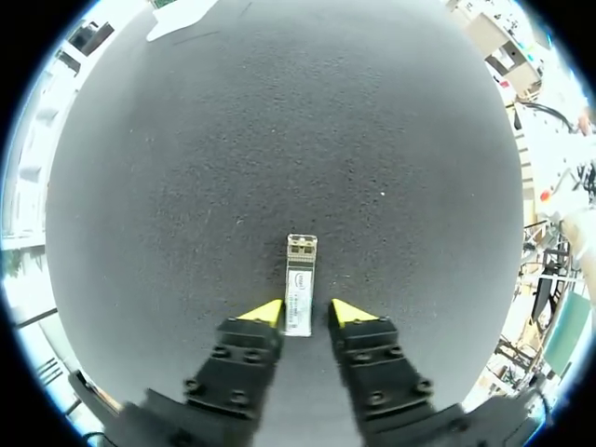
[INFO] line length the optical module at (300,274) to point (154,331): 12.4 cm
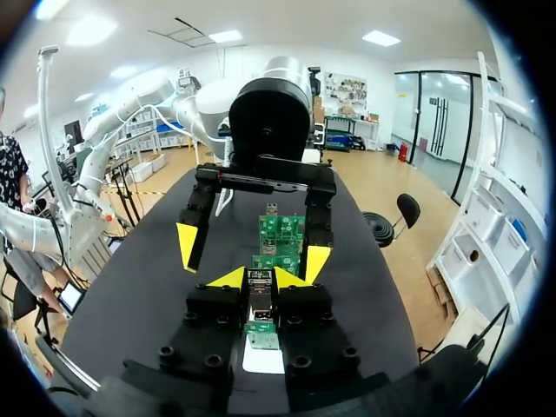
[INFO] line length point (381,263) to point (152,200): 248.7 cm
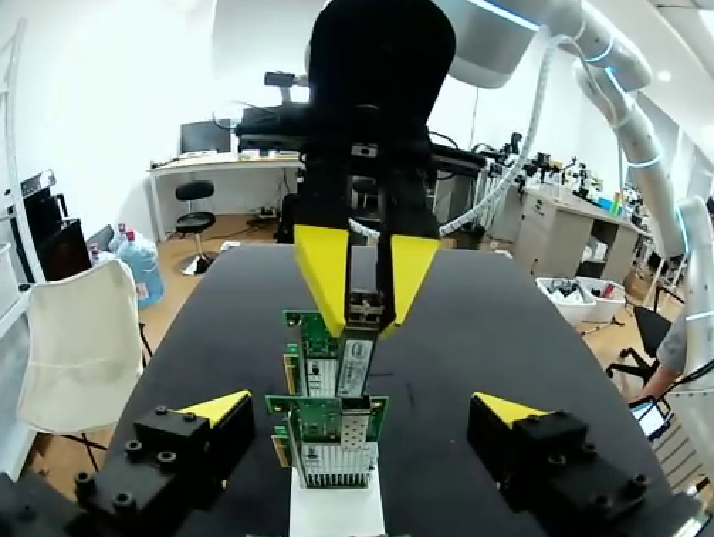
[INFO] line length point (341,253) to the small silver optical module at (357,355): 4.9 cm
